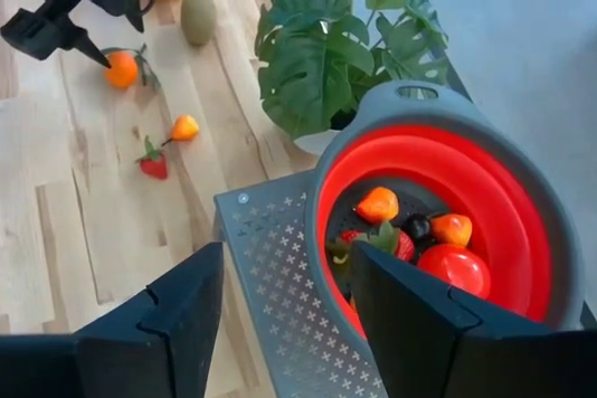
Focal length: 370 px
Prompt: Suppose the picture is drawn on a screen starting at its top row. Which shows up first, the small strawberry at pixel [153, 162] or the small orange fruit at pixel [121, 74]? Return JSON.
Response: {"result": "the small orange fruit"}

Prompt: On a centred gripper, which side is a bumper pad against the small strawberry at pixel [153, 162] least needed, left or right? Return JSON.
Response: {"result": "right"}

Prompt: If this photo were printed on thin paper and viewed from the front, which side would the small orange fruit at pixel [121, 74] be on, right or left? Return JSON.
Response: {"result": "left"}

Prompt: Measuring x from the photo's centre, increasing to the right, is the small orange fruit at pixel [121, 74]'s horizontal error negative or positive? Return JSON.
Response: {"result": "negative"}

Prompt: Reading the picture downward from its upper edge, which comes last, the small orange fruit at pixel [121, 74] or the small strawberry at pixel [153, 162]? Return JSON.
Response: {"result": "the small strawberry"}

